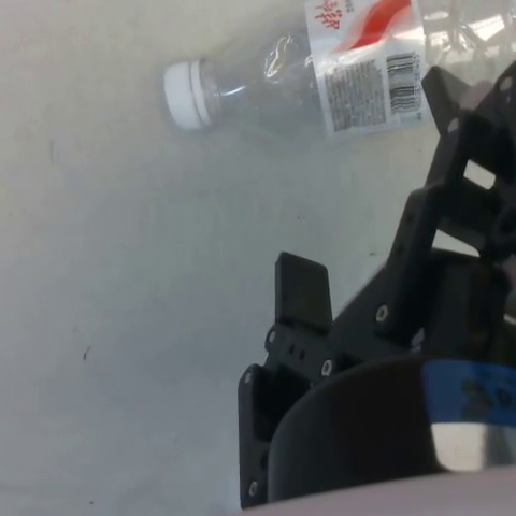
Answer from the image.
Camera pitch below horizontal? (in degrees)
Approx. 50 deg.
